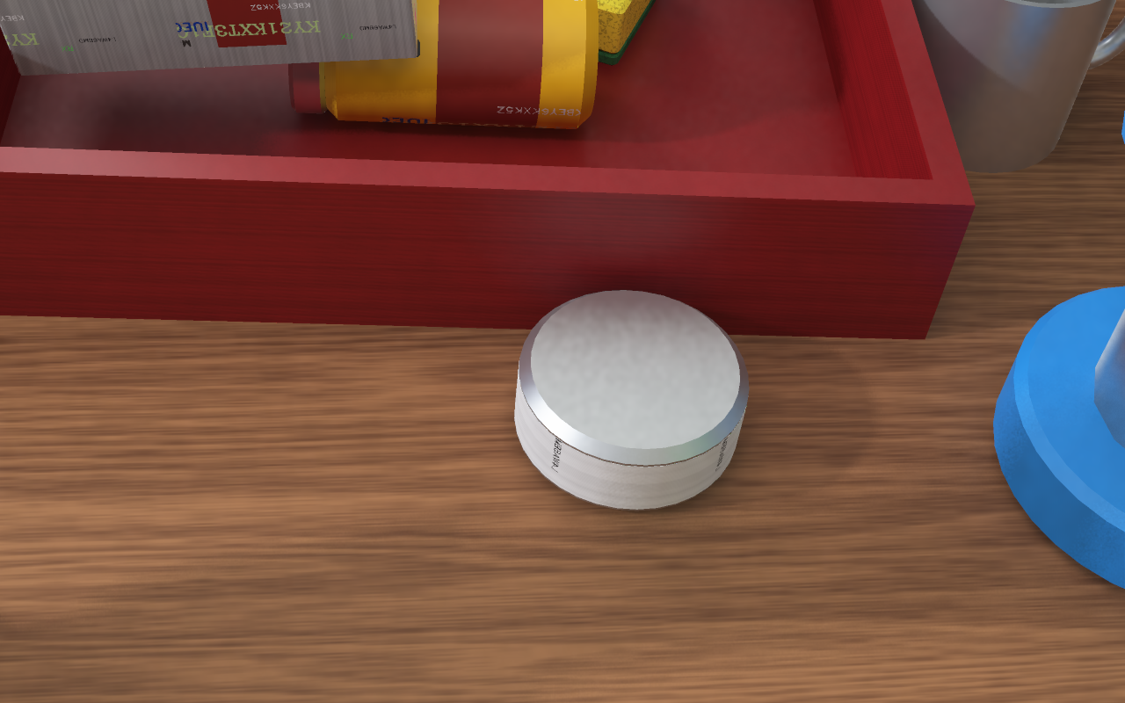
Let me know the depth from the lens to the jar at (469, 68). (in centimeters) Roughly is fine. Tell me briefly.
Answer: It's about 66 cm away.
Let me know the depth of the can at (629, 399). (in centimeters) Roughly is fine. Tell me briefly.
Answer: It's about 57 cm away.
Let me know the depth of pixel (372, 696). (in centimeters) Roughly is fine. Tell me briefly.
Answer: It's about 52 cm away.
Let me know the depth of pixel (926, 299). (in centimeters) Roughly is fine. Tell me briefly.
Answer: It's about 63 cm away.
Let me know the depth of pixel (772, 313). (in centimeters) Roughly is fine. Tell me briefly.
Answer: It's about 63 cm away.
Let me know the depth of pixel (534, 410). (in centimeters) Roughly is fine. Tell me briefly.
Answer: It's about 56 cm away.
